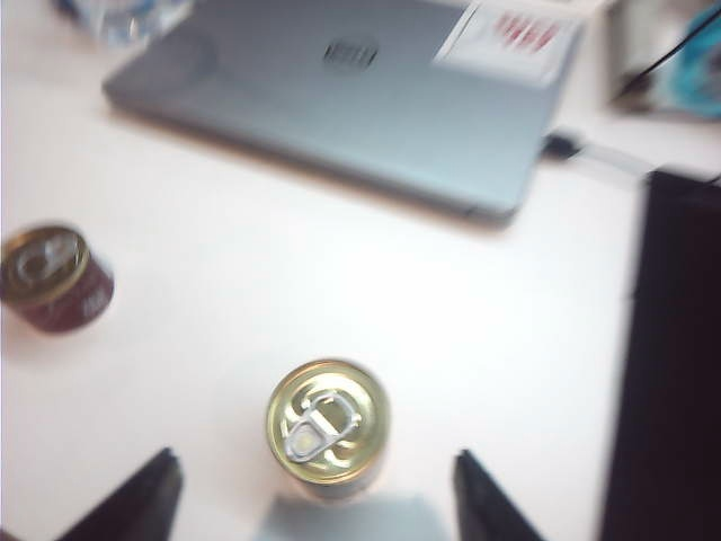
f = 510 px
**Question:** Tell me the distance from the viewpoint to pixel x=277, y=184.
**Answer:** 357 millimeters

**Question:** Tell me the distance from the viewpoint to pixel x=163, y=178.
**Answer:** 364 millimeters

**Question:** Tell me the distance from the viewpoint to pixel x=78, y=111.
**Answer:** 412 millimeters

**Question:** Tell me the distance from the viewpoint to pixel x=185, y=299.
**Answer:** 304 millimeters

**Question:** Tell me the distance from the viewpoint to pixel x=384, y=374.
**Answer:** 272 millimeters

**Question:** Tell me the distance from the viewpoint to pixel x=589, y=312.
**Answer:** 290 millimeters

